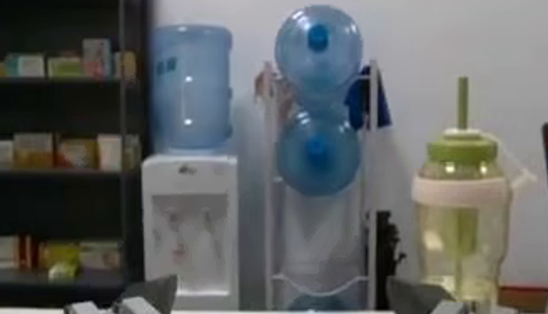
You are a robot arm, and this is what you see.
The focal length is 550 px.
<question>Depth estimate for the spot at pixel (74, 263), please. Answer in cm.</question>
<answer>193 cm</answer>
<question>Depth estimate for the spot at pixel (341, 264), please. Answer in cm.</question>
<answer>211 cm</answer>
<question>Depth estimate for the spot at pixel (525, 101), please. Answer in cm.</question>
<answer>205 cm</answer>
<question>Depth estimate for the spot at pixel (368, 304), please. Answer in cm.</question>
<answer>179 cm</answer>
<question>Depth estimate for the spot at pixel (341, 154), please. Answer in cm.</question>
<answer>163 cm</answer>
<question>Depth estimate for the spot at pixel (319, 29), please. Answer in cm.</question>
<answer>156 cm</answer>
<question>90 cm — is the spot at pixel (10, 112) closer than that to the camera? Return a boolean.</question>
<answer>False</answer>
